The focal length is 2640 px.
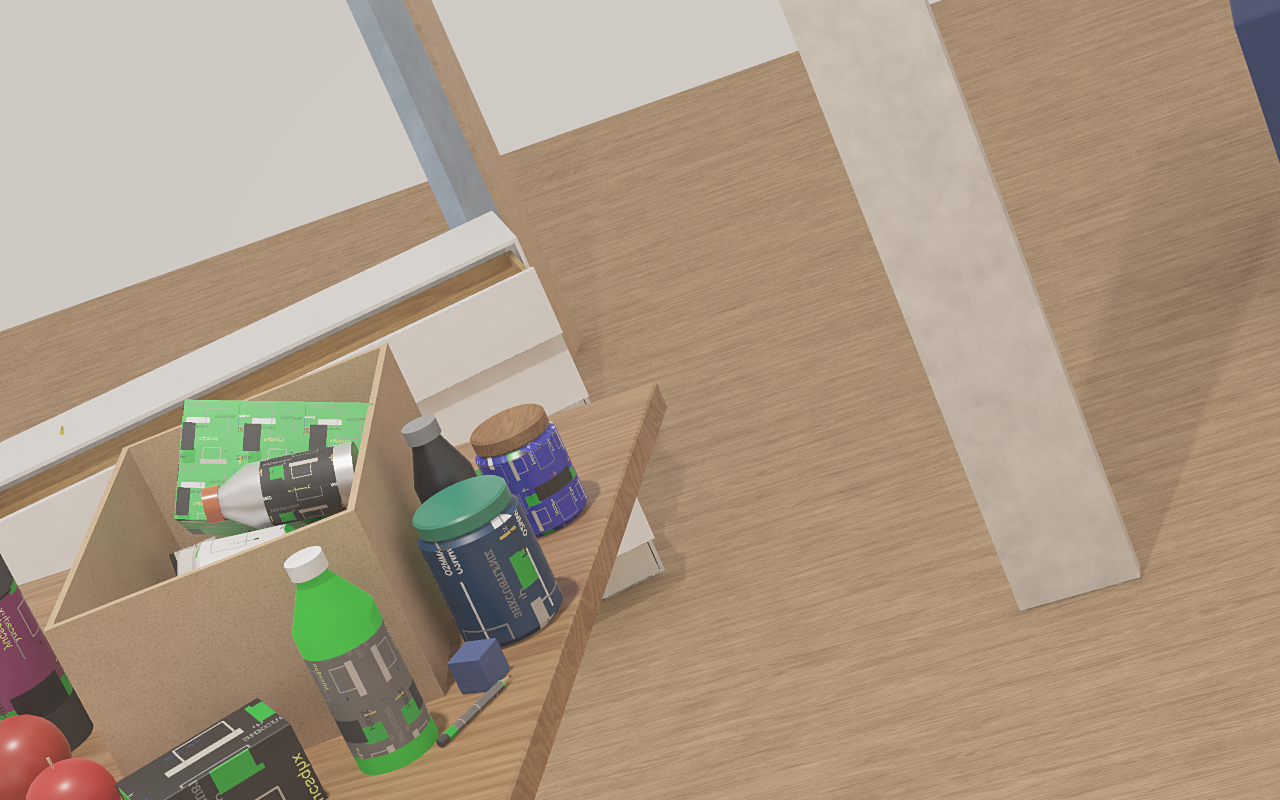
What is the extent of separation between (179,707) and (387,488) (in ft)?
0.79

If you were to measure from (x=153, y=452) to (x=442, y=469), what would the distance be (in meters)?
0.37

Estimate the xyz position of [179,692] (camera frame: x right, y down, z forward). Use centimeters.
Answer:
(-35.6, 22.6, 204.2)

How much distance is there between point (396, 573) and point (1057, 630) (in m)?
1.56

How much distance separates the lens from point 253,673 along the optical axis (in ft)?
6.68

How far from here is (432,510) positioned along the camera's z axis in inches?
82.07

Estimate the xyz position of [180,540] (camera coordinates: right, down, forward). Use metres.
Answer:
(-0.418, 0.128, 2.402)

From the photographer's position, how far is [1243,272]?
4.23 meters

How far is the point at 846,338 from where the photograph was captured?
4667 mm

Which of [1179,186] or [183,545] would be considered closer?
[183,545]

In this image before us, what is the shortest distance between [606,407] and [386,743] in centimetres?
60.5

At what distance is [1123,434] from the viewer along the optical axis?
3869mm

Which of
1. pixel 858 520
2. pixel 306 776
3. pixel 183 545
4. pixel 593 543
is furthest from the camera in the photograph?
pixel 858 520

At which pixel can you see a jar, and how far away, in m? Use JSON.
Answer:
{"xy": [487, 561], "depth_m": 2.055}

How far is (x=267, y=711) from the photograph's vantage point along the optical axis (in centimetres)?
198.0

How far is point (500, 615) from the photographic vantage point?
2071 millimetres

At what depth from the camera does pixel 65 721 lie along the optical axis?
2.24 metres

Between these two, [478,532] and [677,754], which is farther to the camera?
[677,754]
